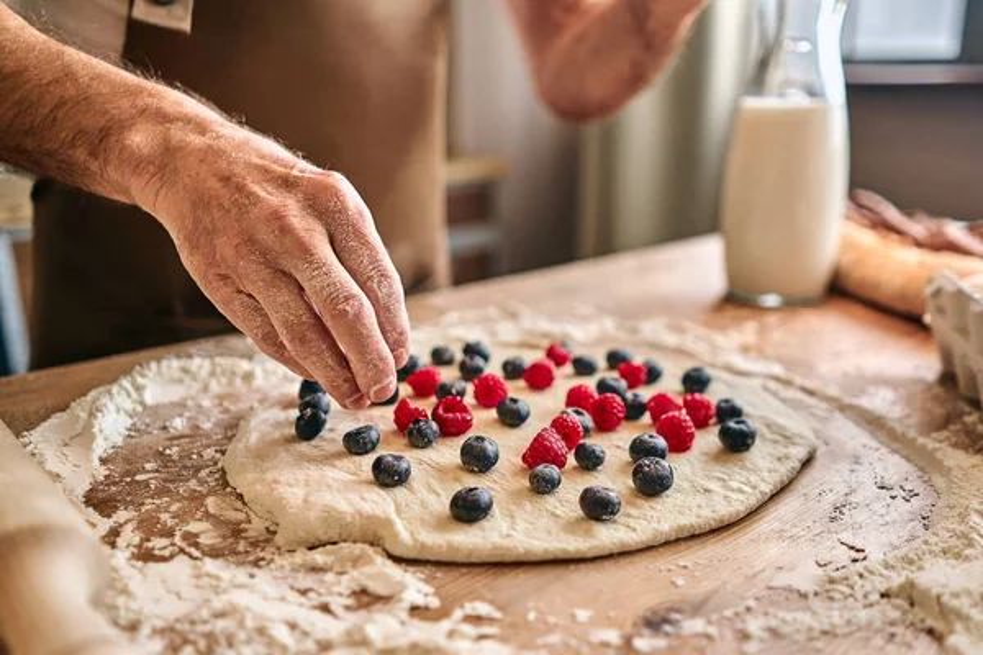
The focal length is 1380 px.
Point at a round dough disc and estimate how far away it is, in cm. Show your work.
Position in the image: (520, 516)
Edges: (235, 487), (815, 447)
Apparent span = √((815 - 235)² + (487 - 447)²) = 581 px
Real span ≈ 25.5 cm
Distance from the camera = focal length × real span / apparent span = 1380 × 25.5 / 581 = 60.6 cm
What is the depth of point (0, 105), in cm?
67.2
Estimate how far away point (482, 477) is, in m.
0.623
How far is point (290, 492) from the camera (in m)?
0.599
